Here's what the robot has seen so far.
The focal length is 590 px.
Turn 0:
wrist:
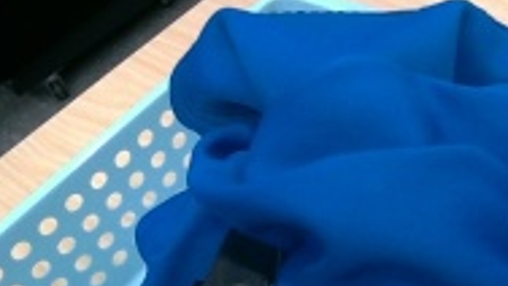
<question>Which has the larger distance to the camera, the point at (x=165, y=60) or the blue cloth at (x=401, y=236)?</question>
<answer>The point at (x=165, y=60)</answer>
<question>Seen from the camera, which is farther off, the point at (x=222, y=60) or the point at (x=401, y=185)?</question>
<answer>The point at (x=222, y=60)</answer>
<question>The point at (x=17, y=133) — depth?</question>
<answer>144.3 centimetres</answer>
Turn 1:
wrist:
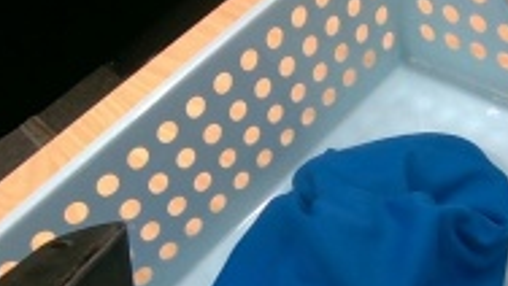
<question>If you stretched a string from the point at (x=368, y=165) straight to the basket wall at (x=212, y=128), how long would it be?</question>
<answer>6.6 centimetres</answer>
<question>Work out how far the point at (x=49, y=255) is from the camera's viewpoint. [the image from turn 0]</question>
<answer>27.6 centimetres</answer>
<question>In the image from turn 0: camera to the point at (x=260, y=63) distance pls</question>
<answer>8.8 centimetres</answer>
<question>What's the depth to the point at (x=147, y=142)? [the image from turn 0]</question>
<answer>29.5 centimetres</answer>
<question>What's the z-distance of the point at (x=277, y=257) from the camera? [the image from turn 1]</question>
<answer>20.6 centimetres</answer>
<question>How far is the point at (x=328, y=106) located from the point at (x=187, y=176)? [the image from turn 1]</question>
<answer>8.0 centimetres</answer>
